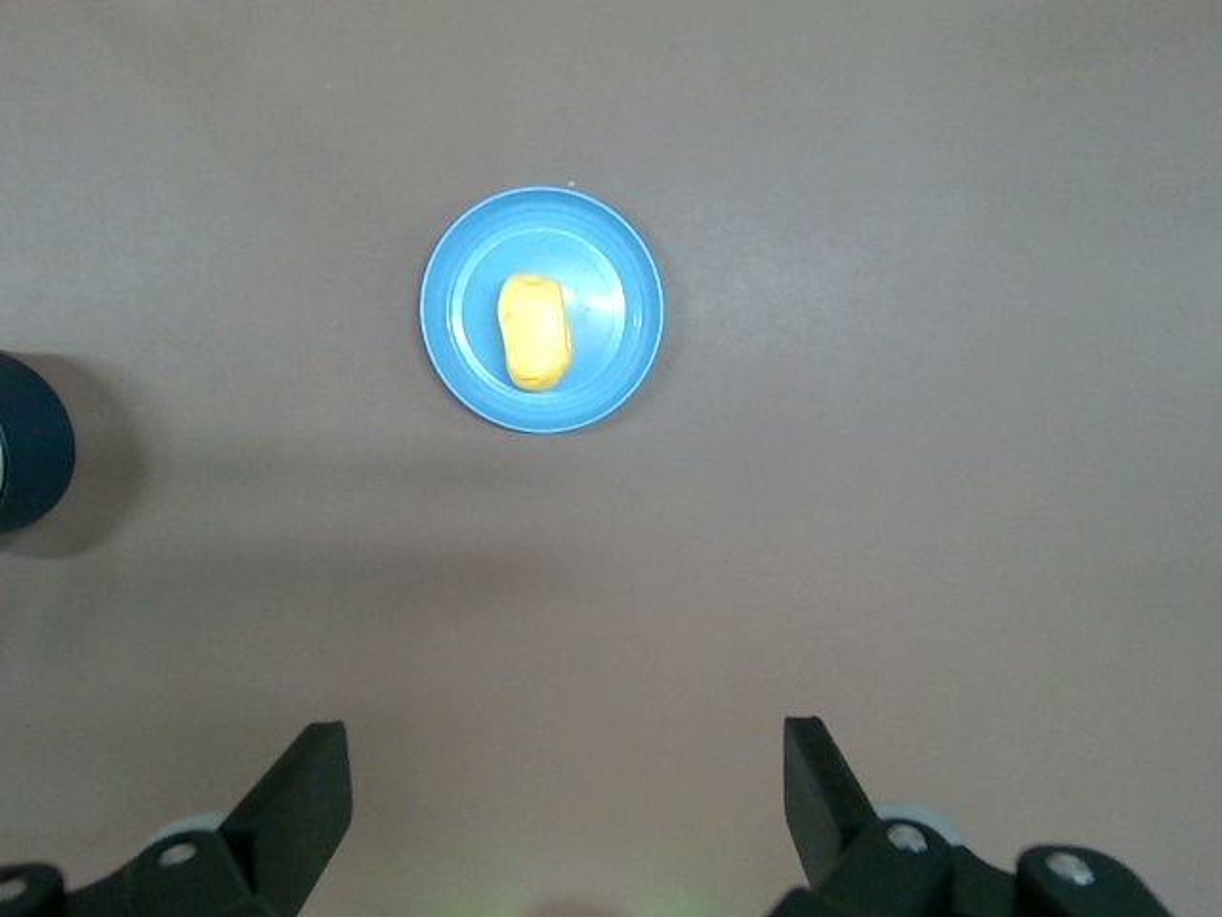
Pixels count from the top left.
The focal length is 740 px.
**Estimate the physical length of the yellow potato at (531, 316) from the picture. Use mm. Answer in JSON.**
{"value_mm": 89}

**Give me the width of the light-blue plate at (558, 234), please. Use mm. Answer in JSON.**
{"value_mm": 195}

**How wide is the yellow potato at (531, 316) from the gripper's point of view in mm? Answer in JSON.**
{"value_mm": 51}

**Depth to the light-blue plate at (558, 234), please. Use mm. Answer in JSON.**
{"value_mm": 608}

